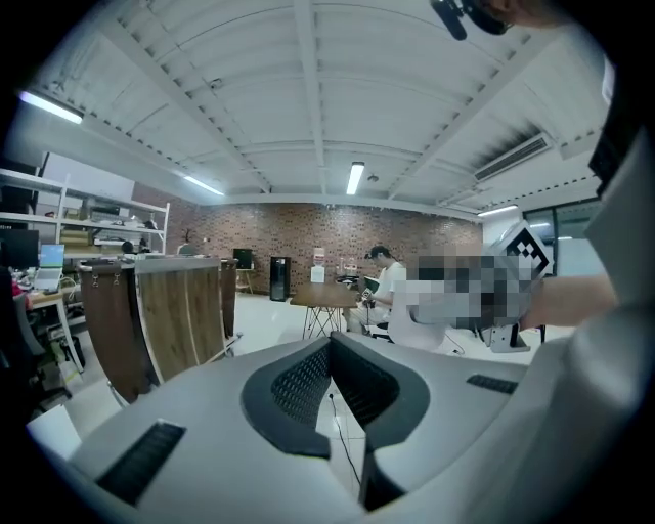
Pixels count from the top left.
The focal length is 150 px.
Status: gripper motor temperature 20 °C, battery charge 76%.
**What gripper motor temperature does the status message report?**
The reported gripper motor temperature is 20 °C.

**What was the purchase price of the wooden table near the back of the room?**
The photo cannot show that.

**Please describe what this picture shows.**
The picture is a wide-angle view of an indoor workspace with a white ceiling, a brick wall, shelves, wooden furniture and a seated person, with a gripper in the foreground.

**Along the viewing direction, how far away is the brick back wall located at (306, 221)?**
It's 379 centimeters away.

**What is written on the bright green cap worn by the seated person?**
The cap is dark, not bright green.

